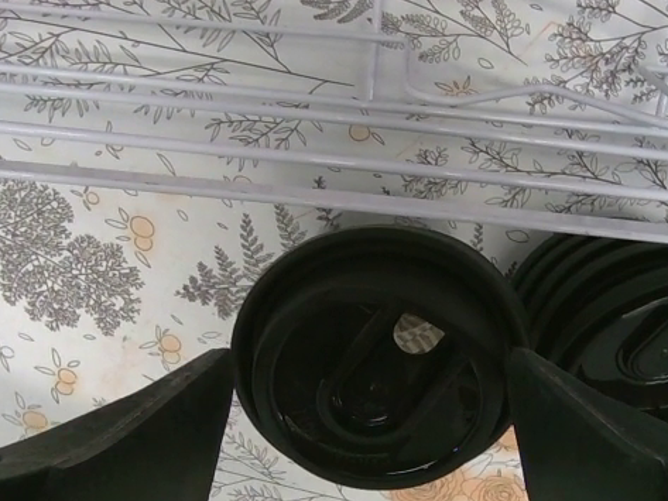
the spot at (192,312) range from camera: 10.7 inches
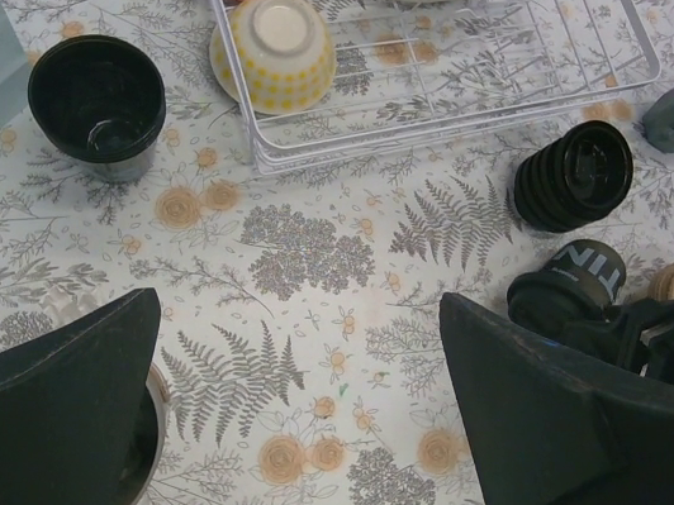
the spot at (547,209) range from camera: 19.8 inches
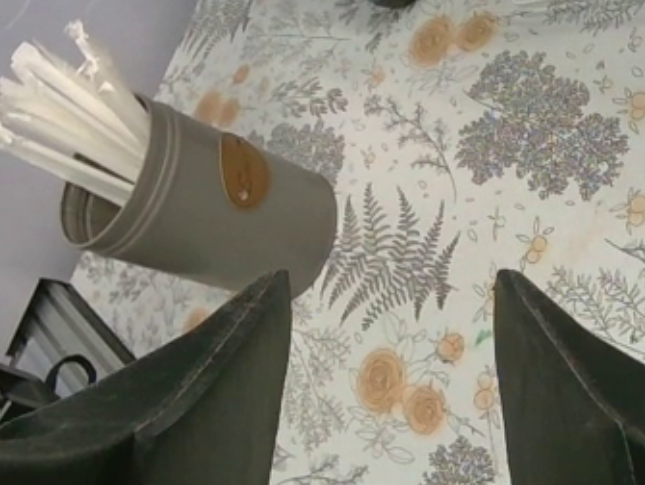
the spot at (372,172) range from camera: 21.1 inches
